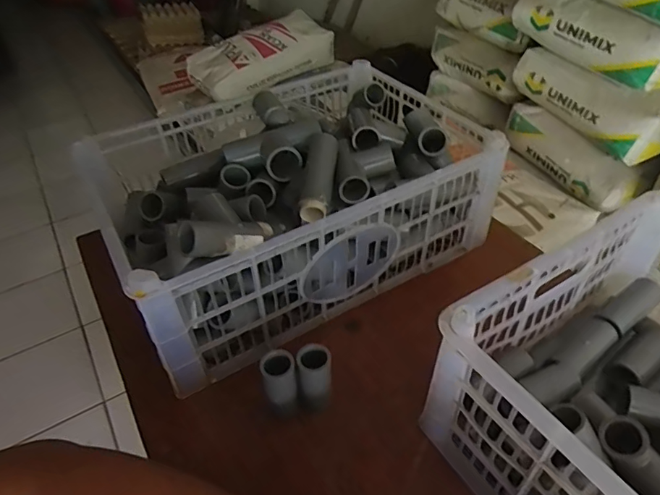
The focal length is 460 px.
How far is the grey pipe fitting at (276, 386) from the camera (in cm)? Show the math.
Edges: (277, 349), (285, 414)
True size ≈ 5.7 cm
Size in the image = √((285 - 277)² + (414 - 349)²) = 65 px
Distance from the camera = focal length × true size / size in the image = 460 × 5.7 / 65 = 40.3 cm
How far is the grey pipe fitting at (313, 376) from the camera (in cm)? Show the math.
Edges: (313, 343), (313, 409)
True size ≈ 5.8 cm
Size in the image = 409 - 343 = 66 px
Distance from the camera = focal length × true size / size in the image = 460 × 5.8 / 66 = 40.4 cm
